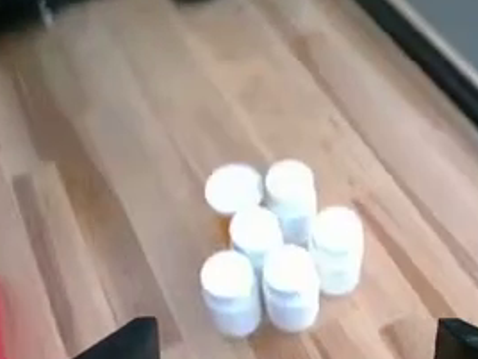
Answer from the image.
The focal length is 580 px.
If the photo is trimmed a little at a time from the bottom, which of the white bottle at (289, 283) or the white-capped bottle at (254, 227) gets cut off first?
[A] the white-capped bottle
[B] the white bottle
[B] the white bottle
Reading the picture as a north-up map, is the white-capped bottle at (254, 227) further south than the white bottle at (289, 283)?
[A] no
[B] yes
[A] no
